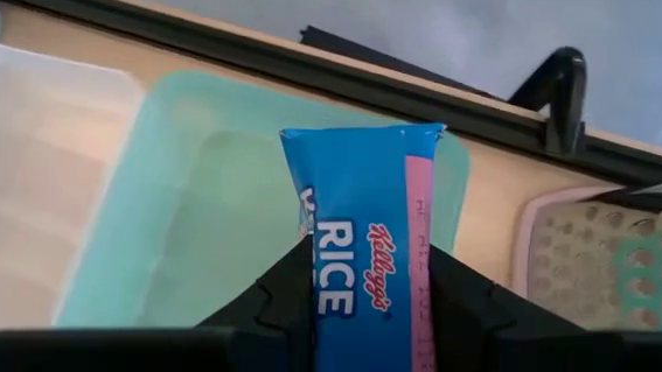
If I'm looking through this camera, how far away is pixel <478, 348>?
That's 62 millimeters.
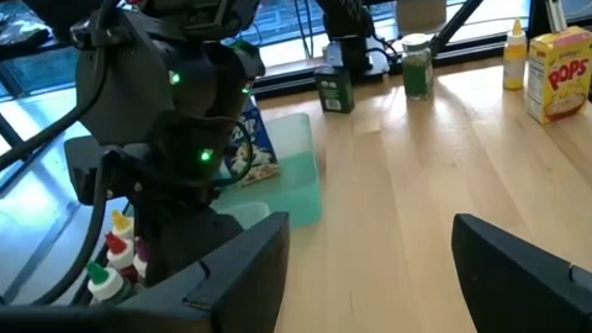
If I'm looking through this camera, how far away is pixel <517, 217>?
That's 444 millimeters.
